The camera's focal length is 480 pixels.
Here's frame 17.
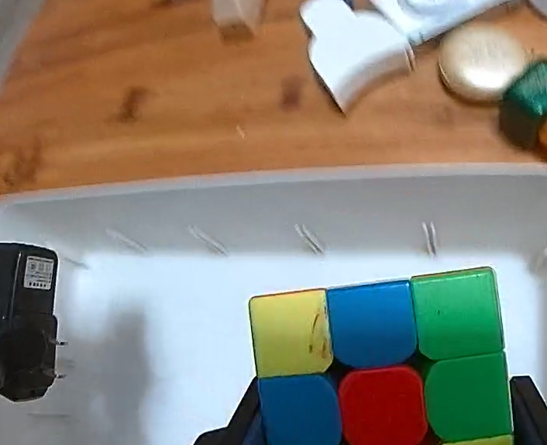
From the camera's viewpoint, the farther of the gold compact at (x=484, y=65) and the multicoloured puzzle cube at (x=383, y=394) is the gold compact.
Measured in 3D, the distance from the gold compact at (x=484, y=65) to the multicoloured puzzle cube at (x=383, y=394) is 8 in.
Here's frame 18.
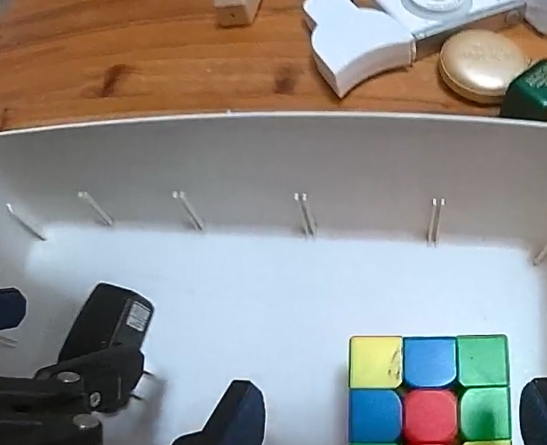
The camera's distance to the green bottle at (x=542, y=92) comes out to 8 in.
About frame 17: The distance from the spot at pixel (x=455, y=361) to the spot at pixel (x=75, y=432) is 11 in.
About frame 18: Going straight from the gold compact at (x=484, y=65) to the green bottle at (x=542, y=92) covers 2 in.
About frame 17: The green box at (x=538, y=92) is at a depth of 8 in.
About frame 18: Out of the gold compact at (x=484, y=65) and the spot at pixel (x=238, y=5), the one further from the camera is the spot at pixel (x=238, y=5).
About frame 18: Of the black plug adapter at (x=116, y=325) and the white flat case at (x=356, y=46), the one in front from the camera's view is the black plug adapter.
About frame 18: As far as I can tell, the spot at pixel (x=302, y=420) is 8 in from the camera.
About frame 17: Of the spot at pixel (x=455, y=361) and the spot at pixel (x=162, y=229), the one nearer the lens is the spot at pixel (x=455, y=361).
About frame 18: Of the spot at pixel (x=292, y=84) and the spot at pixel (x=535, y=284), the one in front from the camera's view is the spot at pixel (x=535, y=284).
